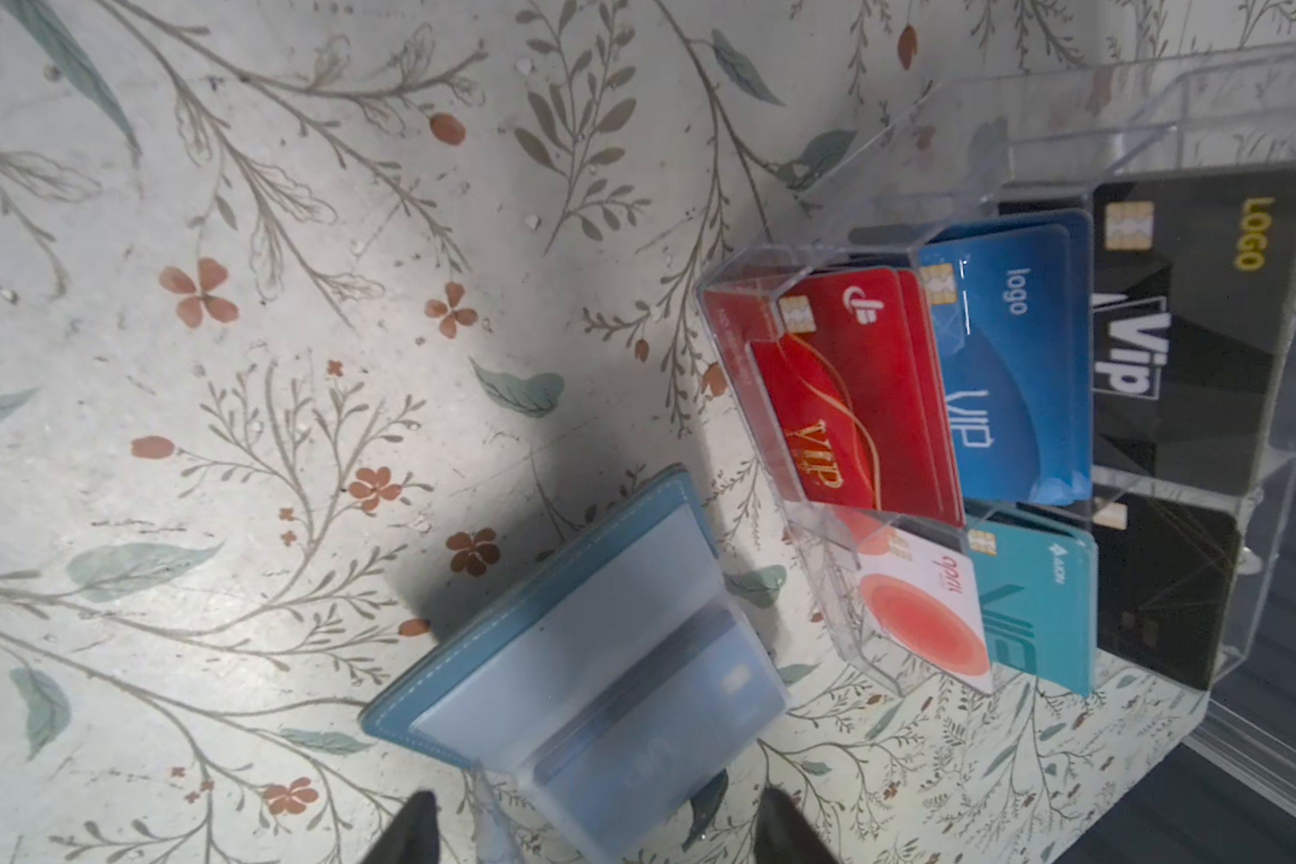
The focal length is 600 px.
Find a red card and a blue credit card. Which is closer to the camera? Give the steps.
Red card: at (852, 370), depth ≈ 16.9 cm
Blue credit card: at (1007, 272), depth ≈ 14.3 cm
Comparison: 14.3 < 16.9
Closer to the camera: blue credit card
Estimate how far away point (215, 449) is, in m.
0.146
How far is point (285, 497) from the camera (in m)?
0.157
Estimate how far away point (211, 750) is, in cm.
17.7
